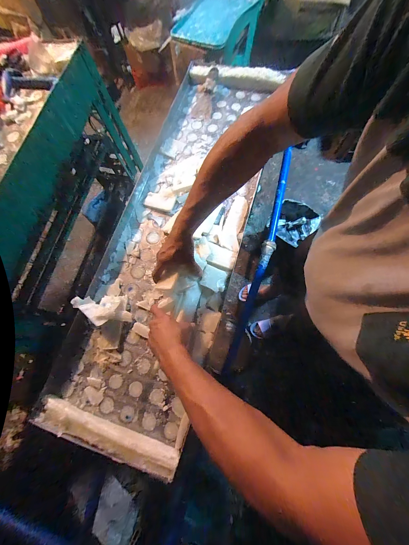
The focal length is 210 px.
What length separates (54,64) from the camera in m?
0.766

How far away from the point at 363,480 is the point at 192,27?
1834 millimetres

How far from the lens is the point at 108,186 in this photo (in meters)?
1.428

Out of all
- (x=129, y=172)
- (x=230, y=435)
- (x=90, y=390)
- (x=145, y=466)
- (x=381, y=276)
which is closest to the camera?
(x=381, y=276)

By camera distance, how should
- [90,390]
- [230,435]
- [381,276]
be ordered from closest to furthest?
1. [381,276]
2. [230,435]
3. [90,390]

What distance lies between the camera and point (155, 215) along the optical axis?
64.6 centimetres

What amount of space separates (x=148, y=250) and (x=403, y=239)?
0.554 m

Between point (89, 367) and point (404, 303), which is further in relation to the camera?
point (89, 367)

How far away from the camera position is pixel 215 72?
742 millimetres

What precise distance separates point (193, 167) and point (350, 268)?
597mm

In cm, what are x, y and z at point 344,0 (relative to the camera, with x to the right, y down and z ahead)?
(76.7, -149.3, 112.4)

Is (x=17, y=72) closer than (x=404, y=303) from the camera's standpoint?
No

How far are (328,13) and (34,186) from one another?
181.1cm

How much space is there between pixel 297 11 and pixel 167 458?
2040 millimetres

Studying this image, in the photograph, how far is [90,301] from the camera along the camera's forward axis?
1.768ft

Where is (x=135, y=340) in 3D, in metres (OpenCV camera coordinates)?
(-0.183, 0.180, 0.542)

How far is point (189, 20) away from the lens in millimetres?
1167

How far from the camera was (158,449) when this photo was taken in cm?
45.4

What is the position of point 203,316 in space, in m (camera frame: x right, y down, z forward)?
(-0.003, 0.115, 0.537)

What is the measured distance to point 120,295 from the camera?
0.569 metres

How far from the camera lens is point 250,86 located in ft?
2.485

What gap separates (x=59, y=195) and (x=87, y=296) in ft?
2.440

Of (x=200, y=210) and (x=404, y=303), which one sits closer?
(x=404, y=303)
